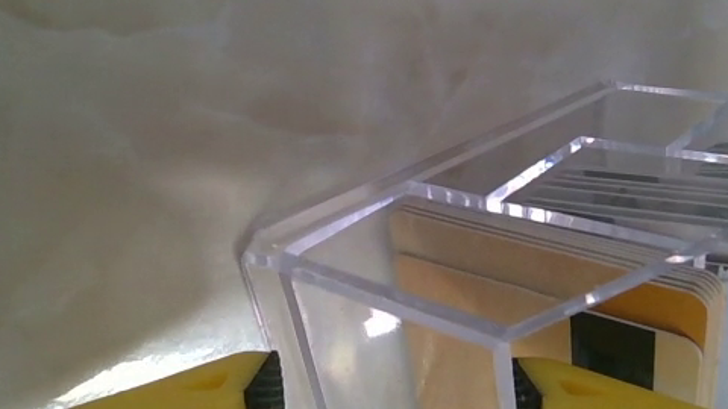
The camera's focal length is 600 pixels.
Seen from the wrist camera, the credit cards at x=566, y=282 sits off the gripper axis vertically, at nineteen millimetres up.
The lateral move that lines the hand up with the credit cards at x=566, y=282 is twenty-five millimetres right.
